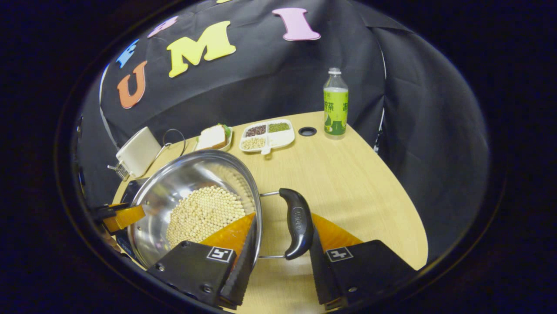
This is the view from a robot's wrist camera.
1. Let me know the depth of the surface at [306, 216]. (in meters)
0.11 meters
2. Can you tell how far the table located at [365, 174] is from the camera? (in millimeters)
248 millimeters
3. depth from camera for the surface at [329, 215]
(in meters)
0.20 meters
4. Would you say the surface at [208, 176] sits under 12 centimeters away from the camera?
no
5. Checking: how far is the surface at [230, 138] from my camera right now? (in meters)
0.43 meters
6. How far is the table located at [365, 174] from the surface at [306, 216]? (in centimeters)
21 centimeters
